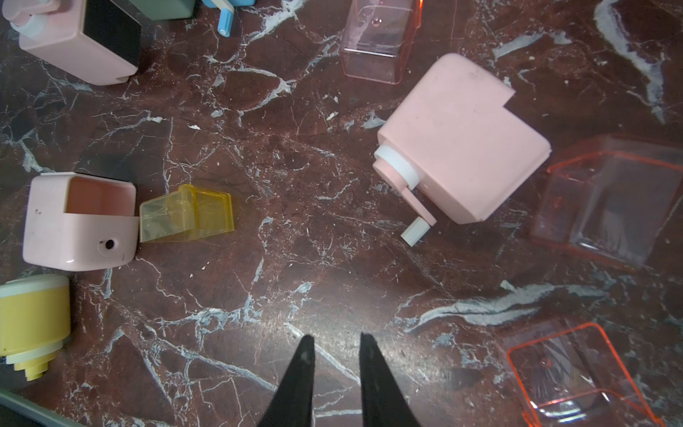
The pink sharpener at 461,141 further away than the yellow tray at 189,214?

No

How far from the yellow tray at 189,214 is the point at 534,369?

0.261 metres

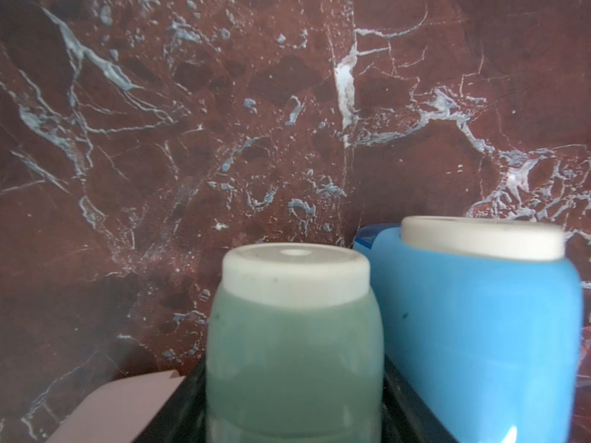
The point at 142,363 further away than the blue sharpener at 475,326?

Yes

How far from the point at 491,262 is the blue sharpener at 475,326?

0.018 metres

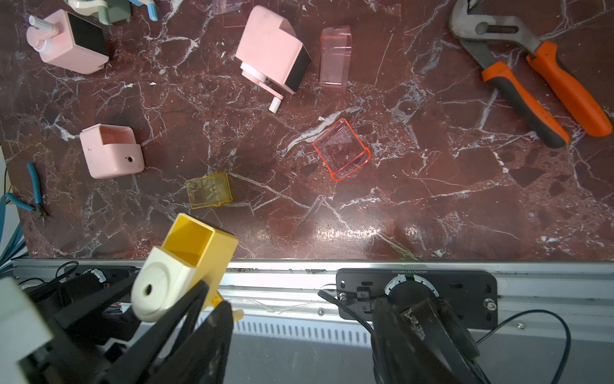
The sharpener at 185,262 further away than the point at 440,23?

No

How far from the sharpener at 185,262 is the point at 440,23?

0.368 metres

